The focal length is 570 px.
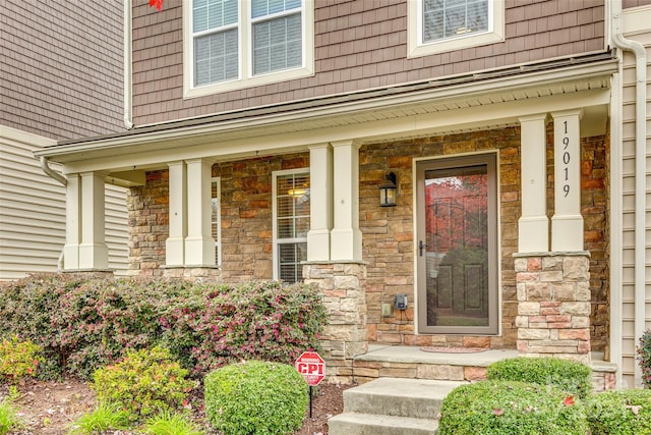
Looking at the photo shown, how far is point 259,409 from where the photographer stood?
4.14 metres

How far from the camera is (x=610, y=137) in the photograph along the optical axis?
5.46 m

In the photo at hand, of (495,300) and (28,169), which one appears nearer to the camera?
(495,300)

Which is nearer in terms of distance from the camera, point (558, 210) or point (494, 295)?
point (558, 210)

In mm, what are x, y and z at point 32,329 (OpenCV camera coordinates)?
(-3098, 1181, 6062)

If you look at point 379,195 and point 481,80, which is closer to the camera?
point 481,80

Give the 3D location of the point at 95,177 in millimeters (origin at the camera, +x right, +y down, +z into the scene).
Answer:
(-3066, -528, 7641)

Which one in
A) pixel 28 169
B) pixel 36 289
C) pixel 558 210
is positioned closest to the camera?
pixel 558 210

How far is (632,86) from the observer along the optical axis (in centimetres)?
547

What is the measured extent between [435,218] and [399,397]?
2.57m

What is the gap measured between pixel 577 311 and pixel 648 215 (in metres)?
1.25

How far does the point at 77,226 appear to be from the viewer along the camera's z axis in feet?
25.2

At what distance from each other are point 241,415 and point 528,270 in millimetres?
2827

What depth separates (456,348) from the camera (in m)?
6.20

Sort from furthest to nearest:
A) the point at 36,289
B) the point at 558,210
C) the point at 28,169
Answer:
1. the point at 28,169
2. the point at 36,289
3. the point at 558,210

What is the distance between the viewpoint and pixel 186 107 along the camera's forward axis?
7.96 meters

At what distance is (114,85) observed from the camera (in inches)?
433

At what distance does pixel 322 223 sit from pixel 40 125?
5.84 metres

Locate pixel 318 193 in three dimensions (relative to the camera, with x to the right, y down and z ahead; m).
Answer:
(-0.07, -0.26, 6.18)

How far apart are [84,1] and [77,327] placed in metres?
7.03

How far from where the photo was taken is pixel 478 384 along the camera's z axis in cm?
379

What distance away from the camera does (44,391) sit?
5512 mm

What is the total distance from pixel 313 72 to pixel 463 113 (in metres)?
2.27
